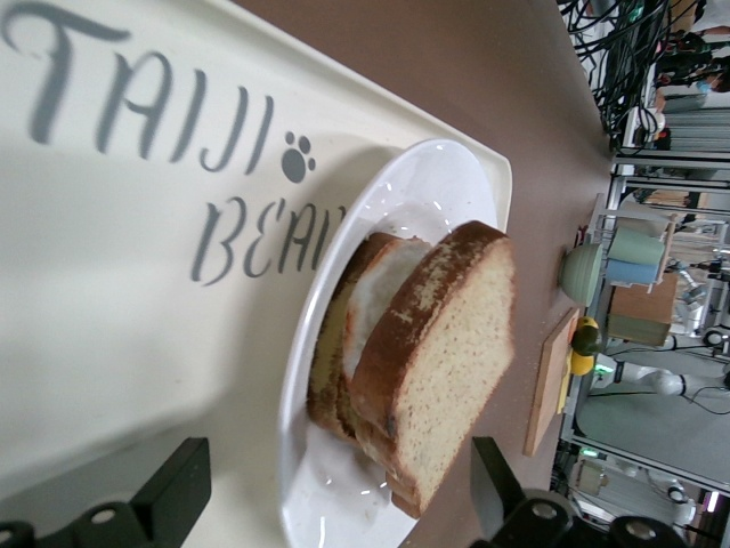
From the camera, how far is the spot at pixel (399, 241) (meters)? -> 0.204
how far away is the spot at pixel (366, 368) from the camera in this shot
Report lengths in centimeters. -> 16.3
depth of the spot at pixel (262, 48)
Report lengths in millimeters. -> 150
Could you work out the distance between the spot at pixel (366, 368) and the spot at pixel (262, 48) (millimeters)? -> 118
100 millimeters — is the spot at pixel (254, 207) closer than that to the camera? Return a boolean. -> false
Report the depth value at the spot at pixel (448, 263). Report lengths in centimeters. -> 17.1
